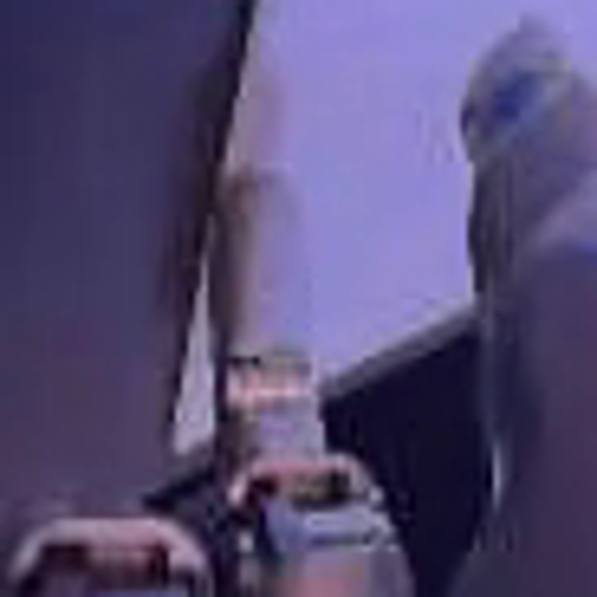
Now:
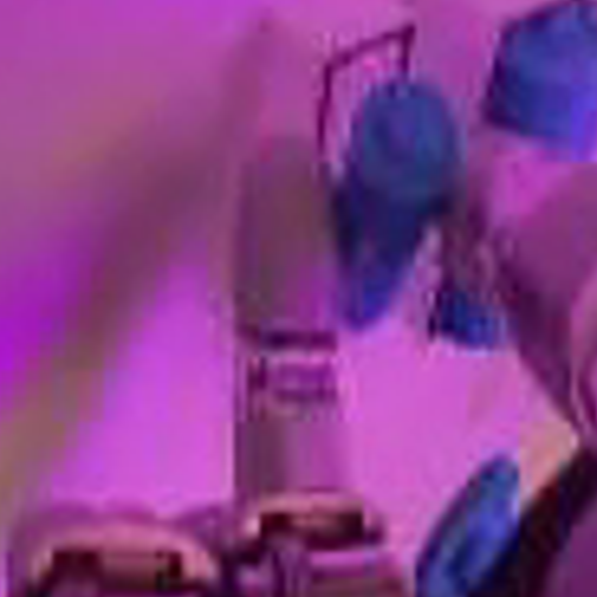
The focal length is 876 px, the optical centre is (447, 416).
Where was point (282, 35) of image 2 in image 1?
out of view
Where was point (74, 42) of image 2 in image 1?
out of view
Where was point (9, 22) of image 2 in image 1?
out of view
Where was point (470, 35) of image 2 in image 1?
out of view
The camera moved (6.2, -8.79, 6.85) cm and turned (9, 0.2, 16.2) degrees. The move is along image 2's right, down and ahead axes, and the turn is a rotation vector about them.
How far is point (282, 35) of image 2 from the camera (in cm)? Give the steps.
Same point in image 1: out of view, so can't triangulate
Depth ≈ 12.4 cm
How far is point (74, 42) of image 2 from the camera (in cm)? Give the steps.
Same point in image 1: out of view, so can't triangulate
Depth ≈ 10.1 cm
